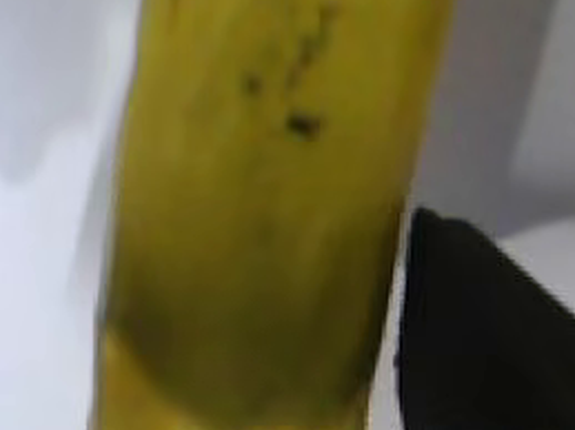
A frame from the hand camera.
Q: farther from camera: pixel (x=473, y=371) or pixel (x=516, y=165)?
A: pixel (x=516, y=165)
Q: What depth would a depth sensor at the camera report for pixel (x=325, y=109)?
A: 10.2 centimeters
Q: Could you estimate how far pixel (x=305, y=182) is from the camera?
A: 10.4 centimeters
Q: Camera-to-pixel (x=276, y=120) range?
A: 10.2 centimeters
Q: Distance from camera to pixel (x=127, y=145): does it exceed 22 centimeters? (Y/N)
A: N
